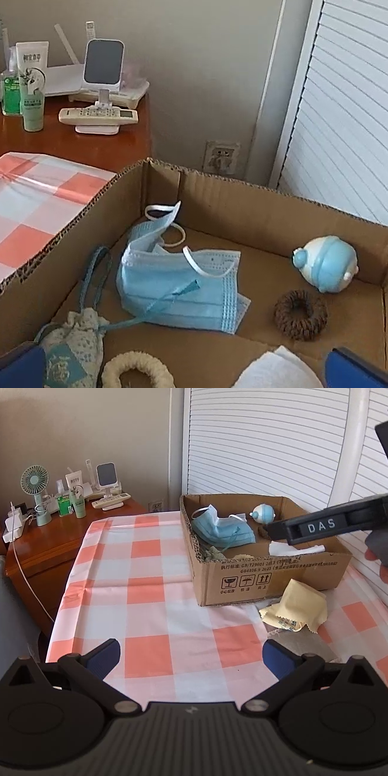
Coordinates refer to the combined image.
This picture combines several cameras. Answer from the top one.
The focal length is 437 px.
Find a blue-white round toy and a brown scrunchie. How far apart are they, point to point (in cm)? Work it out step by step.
Blue-white round toy: at (325, 265), depth ≈ 34.0 cm
Brown scrunchie: at (300, 307), depth ≈ 33.8 cm
Difference across the image ≈ 4.0 cm
Depth difference = 34.0 − 33.8 = 0.2 cm
Distance = √(difference across the image² + depth difference²) = √(4.0² + 0.2²) = 4.0 cm
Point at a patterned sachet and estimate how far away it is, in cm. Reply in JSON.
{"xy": [74, 356], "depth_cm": 25.3}
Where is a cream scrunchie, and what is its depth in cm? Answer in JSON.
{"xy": [138, 382], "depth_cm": 26.7}
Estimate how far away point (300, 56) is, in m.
0.90
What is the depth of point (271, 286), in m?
0.36
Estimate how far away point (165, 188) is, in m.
0.40
